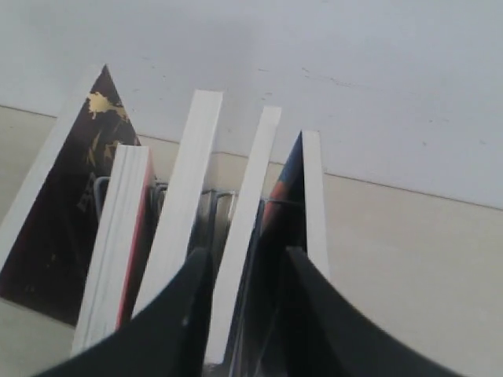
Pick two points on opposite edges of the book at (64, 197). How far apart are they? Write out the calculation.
Real span ≈ 14.9 cm
Edge pixels: (26, 306), (109, 72)
Span in pixels = √((109 − 26)² + (306 − 72)²) = 248 px
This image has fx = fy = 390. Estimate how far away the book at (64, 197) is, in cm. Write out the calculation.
Depth = focal length × real span / span in pixels = 390 × 14.9 / 248 = 23.4 cm
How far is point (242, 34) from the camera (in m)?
0.31
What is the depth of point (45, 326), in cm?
36.1
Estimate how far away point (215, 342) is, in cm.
17.1
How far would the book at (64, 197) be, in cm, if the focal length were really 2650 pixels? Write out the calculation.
Depth = focal length × real span / span in pixels = 2650 × 14.9 / 248 = 159.2 cm
